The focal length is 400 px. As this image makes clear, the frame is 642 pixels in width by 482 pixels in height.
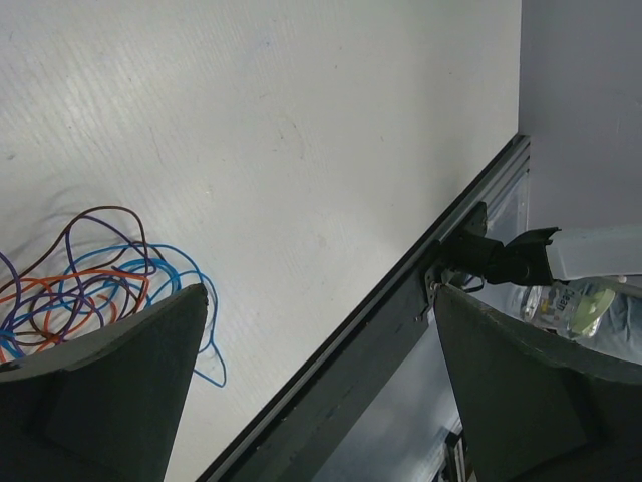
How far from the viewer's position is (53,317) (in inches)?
9.29

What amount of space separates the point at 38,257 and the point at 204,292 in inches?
5.52

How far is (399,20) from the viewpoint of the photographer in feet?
1.296

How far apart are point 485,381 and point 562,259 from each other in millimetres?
466

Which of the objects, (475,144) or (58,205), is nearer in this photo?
(58,205)

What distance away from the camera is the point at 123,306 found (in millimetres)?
265

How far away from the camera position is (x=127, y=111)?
0.780 ft

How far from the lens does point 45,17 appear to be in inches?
7.81

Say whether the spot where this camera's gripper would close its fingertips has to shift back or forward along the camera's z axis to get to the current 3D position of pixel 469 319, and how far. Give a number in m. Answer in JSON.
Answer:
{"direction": "back", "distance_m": 0.036}

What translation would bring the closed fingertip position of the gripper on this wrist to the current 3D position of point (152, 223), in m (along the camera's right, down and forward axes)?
(-0.114, -0.033, 0.118)

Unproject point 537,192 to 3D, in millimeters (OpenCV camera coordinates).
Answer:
(445, -114, 813)

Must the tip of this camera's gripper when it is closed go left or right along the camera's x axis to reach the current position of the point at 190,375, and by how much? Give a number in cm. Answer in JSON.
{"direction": "left", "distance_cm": 4.3}

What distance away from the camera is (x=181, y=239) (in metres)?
0.285

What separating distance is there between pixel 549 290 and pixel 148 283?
960 mm

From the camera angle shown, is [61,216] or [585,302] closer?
[61,216]

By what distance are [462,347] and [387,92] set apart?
35.1 centimetres

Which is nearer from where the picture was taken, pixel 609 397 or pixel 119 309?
pixel 609 397

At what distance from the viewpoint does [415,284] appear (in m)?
0.560

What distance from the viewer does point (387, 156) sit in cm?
44.1

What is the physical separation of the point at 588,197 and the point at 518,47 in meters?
0.328

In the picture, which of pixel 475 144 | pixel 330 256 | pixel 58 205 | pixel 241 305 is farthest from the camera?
pixel 475 144

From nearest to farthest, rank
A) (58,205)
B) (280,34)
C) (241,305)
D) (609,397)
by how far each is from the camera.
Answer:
1. (609,397)
2. (58,205)
3. (280,34)
4. (241,305)

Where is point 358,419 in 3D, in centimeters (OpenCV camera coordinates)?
(4.9, 23.8, 54.4)

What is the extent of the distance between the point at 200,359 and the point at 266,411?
117 millimetres

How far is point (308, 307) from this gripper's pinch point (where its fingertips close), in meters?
0.264

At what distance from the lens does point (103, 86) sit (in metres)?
0.225

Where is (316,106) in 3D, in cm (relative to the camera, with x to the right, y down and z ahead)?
(-0.6, -12.3, 34.6)
